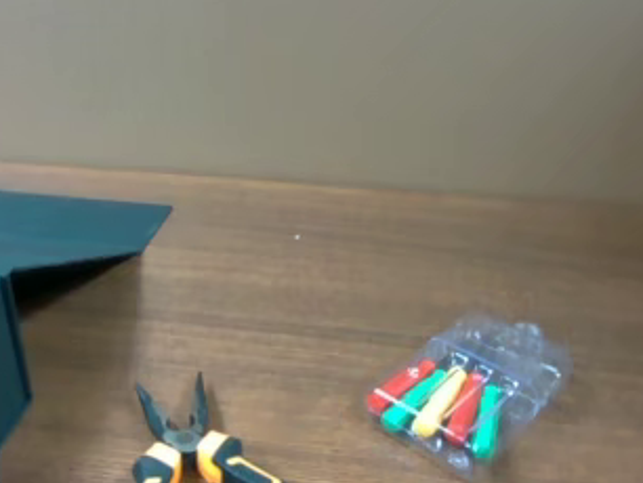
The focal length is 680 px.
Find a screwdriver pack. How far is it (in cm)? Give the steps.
Location: (457, 402)
Edges: (428, 343), (519, 433)
Size in the image = sqrt((519 - 428)^2 + (433 - 343)^2) = 128 px
True size ≈ 7.2 cm
Depth = focal length * true size / size in the image = 680 * 7.2 / 128 = 38.2 cm
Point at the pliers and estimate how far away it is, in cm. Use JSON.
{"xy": [192, 448], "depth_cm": 32.0}
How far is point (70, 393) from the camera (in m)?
0.372
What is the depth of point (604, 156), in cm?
61.2
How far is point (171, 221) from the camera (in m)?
0.558
